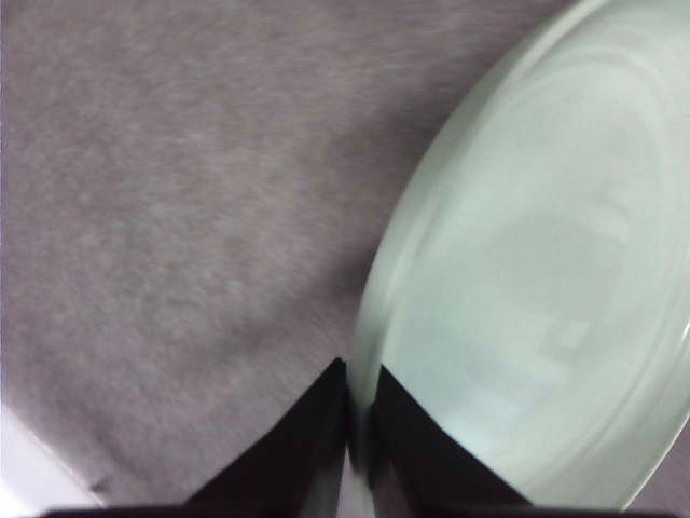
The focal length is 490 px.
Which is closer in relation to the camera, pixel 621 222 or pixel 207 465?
pixel 621 222

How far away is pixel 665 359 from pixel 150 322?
0.682ft

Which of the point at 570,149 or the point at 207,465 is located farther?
the point at 207,465

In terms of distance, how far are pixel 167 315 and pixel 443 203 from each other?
0.367 ft

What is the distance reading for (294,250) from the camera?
0.18 meters

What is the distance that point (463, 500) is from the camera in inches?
2.68

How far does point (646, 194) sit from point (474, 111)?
9.1 cm

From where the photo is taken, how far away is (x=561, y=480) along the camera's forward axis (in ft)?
0.62

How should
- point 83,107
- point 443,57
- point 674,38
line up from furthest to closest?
point 443,57 → point 83,107 → point 674,38

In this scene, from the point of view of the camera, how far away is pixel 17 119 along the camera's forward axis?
155 millimetres

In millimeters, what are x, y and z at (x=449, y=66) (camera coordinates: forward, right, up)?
(180, 35, 70)

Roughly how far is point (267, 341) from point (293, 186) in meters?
0.06

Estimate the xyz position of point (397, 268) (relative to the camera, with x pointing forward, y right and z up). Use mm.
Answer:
(106, 9, -2)

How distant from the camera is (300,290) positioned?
186 mm

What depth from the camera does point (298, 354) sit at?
19.1 centimetres

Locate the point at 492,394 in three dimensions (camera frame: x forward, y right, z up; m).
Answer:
(0.168, 0.047, -0.047)

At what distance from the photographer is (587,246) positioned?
6.62 inches

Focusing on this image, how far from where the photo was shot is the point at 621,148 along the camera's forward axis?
0.15 m

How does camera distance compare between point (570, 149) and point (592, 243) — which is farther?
point (592, 243)

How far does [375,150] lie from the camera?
18.0 cm

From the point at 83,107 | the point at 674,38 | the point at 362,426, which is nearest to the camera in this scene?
the point at 362,426

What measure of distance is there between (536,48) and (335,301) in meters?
0.11

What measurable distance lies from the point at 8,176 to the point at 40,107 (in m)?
0.03
